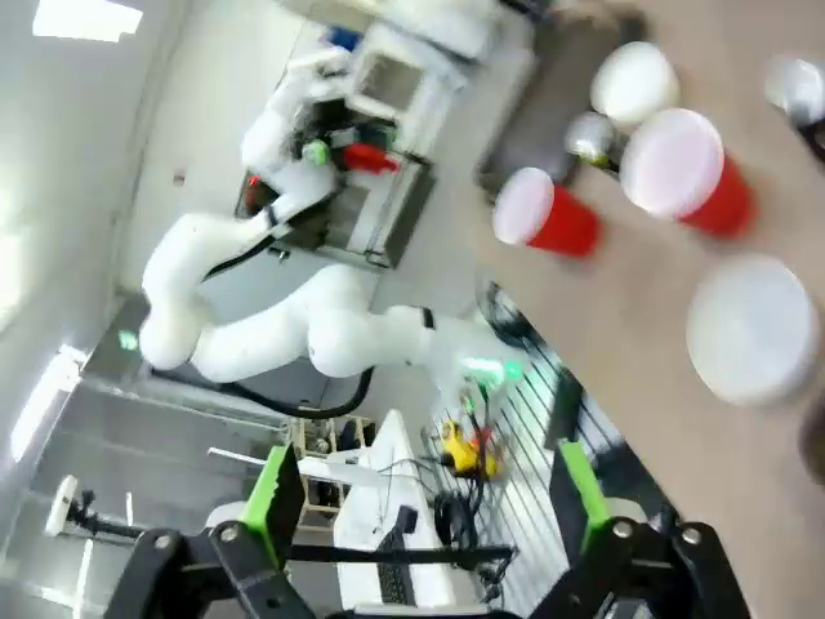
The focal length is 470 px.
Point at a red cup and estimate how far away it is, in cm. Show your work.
Pixel: (536, 216)
Opposite edges: (541, 247), (554, 185)
Apparent size = sqrt((554 - 541)**2 + (247 - 185)**2) = 63 px
True size ~ 7.5 cm
Distance from the camera = focal length * true size / apparent size = 470 * 7.5 / 63 = 56.0 cm
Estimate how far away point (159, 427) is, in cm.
293.0
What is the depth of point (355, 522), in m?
1.174
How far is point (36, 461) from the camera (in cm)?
219.7
